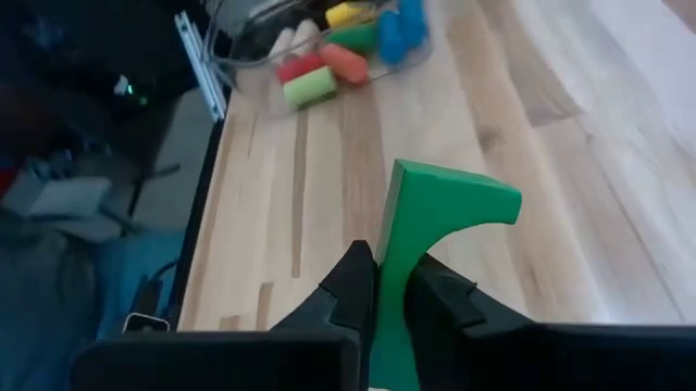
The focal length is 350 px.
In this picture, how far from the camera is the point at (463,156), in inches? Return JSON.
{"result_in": 12.1}
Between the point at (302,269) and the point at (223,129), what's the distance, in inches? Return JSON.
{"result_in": 11.0}
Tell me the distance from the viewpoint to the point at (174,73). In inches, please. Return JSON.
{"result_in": 25.0}
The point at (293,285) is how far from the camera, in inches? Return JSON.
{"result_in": 12.5}
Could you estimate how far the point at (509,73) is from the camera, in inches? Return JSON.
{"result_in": 13.1}
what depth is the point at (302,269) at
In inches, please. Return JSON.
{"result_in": 12.6}
